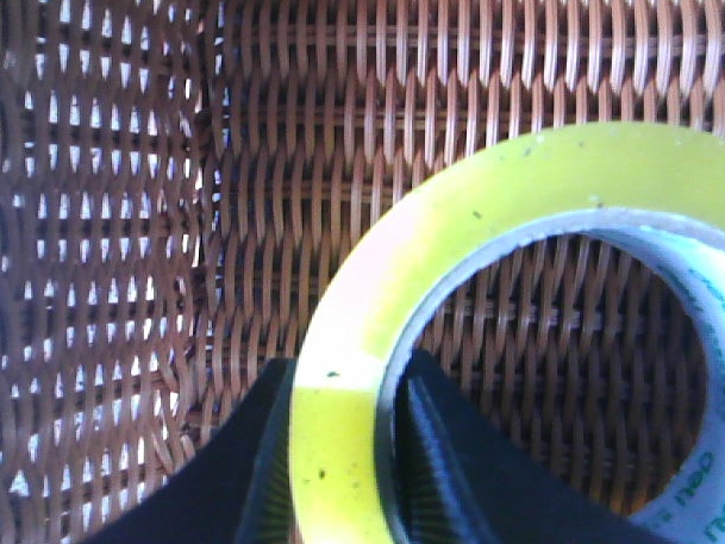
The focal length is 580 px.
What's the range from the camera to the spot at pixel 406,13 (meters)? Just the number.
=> 0.152
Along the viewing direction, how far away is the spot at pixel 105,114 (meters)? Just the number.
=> 0.139
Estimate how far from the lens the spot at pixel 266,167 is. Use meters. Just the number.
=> 0.161
